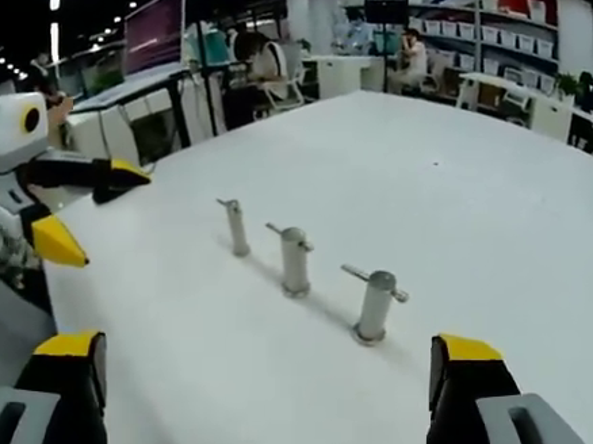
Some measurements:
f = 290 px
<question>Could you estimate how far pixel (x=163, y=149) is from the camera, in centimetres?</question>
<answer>Around 240.2 centimetres</answer>
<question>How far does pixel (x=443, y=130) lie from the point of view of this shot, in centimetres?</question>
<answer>Around 65.0 centimetres</answer>
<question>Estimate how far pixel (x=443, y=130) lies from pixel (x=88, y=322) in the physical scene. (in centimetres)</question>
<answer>Around 80.5 centimetres</answer>
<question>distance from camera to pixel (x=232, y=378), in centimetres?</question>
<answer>Around 18.8 centimetres</answer>
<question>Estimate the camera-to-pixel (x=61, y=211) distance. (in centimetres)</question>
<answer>Around 41.0 centimetres</answer>
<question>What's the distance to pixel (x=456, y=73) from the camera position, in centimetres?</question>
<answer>Around 395.4 centimetres</answer>
